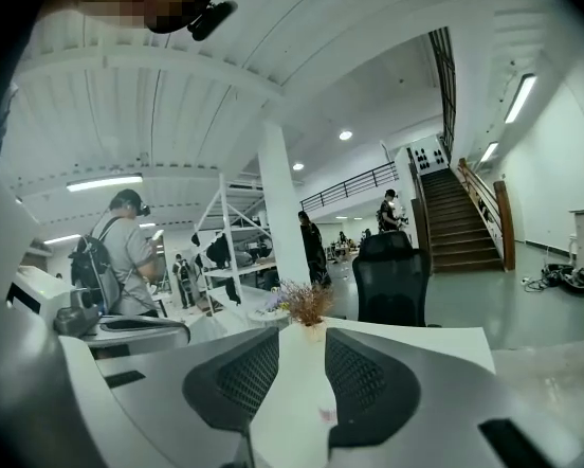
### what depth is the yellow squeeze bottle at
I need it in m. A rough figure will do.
No yellow squeeze bottle in this image

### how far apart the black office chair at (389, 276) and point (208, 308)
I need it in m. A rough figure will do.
3.9

